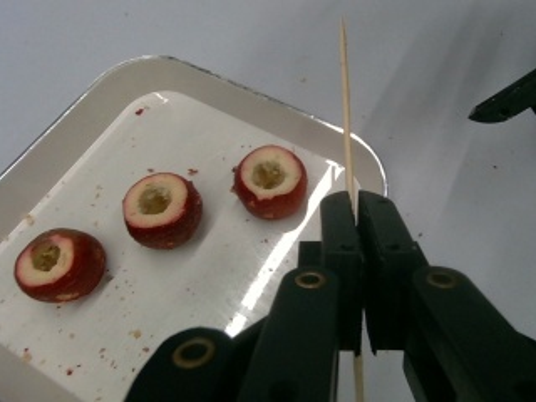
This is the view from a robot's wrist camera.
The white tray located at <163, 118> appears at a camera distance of 0.185 meters.
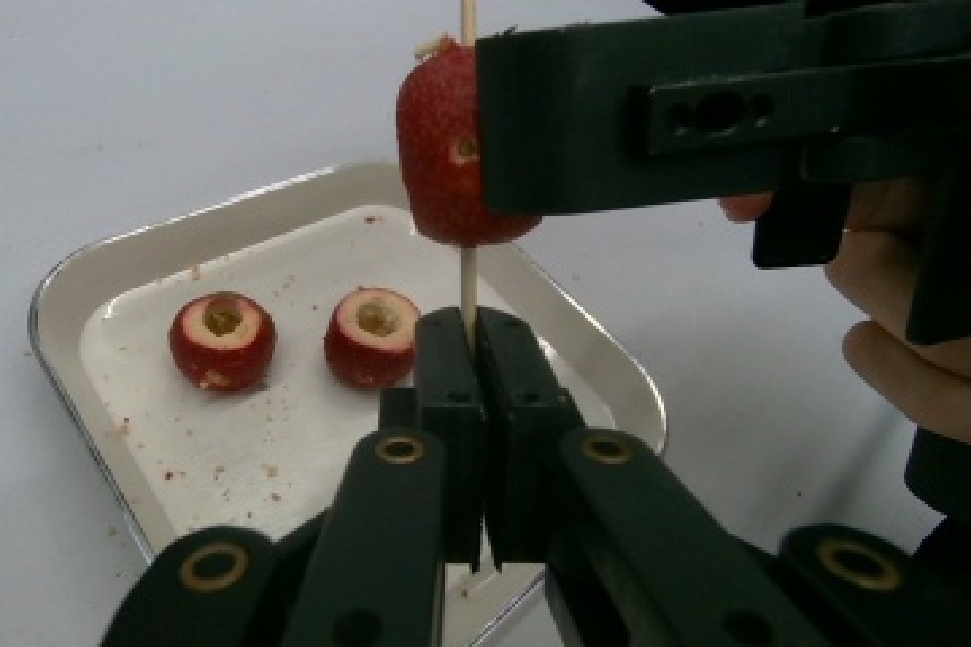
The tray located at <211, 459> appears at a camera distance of 0.158 meters.
